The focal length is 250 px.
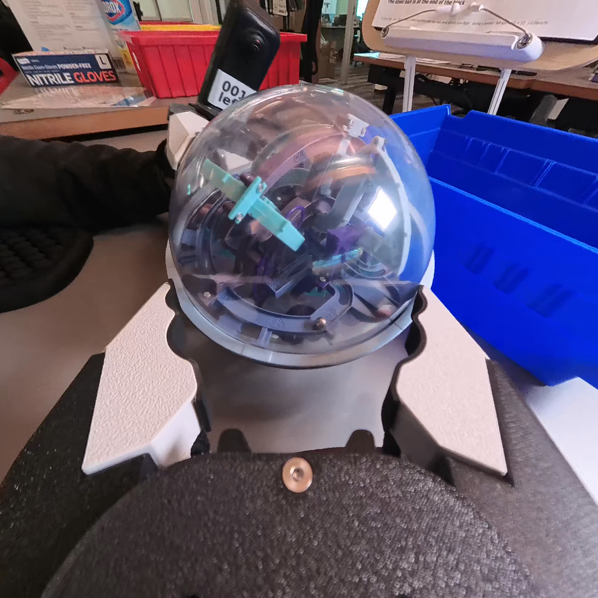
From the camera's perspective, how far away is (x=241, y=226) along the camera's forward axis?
108 mm

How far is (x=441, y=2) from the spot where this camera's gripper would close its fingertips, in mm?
443

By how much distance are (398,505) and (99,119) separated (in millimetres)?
741

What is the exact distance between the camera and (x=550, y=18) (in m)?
0.26

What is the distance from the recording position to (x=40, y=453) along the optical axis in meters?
0.06

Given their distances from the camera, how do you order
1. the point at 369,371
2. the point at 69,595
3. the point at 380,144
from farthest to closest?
the point at 369,371 > the point at 380,144 > the point at 69,595

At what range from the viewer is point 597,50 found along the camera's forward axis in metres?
0.24

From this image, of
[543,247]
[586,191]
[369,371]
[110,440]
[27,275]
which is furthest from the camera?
[586,191]

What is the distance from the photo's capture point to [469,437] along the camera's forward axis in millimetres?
60

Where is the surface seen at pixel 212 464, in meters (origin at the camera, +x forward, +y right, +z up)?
(0.051, -0.018, -0.034)

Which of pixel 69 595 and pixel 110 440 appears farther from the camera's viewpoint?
pixel 110 440

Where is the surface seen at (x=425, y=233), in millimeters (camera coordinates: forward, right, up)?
(114, 58, 30)

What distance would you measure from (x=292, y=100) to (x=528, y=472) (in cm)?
14.6

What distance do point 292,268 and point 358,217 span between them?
1.39 inches

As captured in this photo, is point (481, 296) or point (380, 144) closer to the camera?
point (380, 144)

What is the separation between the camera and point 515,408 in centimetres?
6.6

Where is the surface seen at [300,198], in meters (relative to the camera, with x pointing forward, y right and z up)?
(0.105, 0.000, 0.042)

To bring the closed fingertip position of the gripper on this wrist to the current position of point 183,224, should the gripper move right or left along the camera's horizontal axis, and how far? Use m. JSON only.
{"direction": "left", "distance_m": 0.052}

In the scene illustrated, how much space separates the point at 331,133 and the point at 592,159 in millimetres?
313

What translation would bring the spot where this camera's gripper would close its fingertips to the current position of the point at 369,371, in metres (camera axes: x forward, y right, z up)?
(0.036, 0.053, -0.069)

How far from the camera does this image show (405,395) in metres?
0.07

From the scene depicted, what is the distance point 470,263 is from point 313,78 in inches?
158.24

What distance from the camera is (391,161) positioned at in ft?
0.35

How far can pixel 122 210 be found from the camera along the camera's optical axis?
0.981ft

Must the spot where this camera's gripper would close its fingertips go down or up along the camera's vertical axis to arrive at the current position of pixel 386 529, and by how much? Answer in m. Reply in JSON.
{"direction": "down", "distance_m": 0.054}

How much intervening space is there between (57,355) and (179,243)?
0.558ft

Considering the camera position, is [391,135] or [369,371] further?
[369,371]
